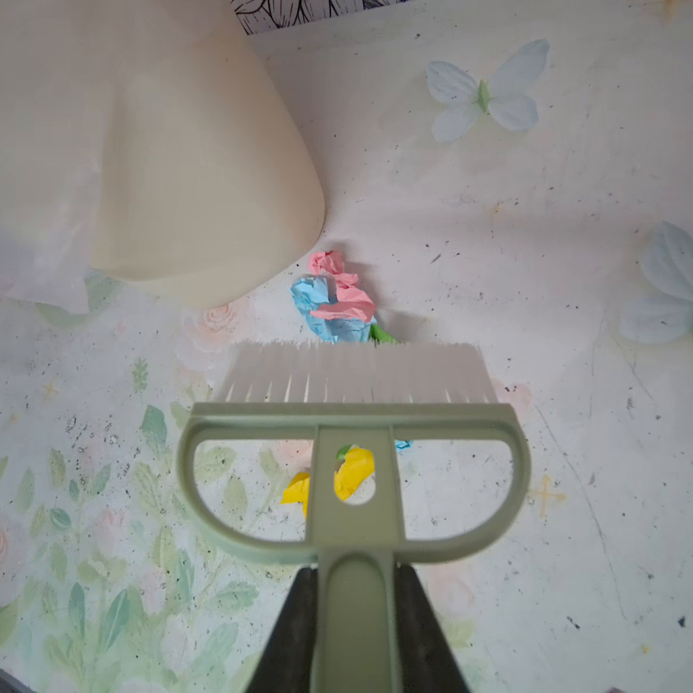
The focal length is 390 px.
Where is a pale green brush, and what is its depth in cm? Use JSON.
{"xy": [341, 395], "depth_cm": 13.3}
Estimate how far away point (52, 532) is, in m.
0.417
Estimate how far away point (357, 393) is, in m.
0.135
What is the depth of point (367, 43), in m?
0.398
